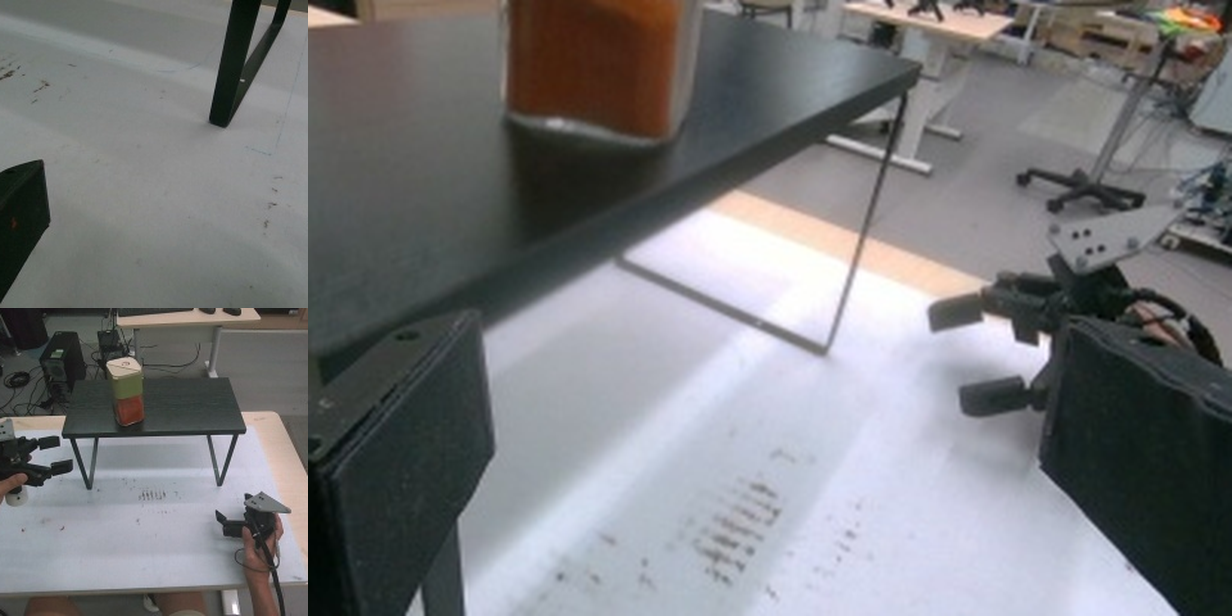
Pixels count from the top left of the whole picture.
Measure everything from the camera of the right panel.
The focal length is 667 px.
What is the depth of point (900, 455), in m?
0.430
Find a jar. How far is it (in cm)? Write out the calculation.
Position in the image: (603, 35)
Edge pixels: (508, 35), (694, 35)
Size in pixels = 694 - 508 = 186 px
True size: about 5.7 cm
Depth = focal length * true size / size in pixels = 667 * 5.7 / 186 = 20.4 cm
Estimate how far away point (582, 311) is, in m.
0.515
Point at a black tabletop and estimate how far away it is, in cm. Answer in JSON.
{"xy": [325, 160], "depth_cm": 17.2}
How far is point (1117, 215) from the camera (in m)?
0.427
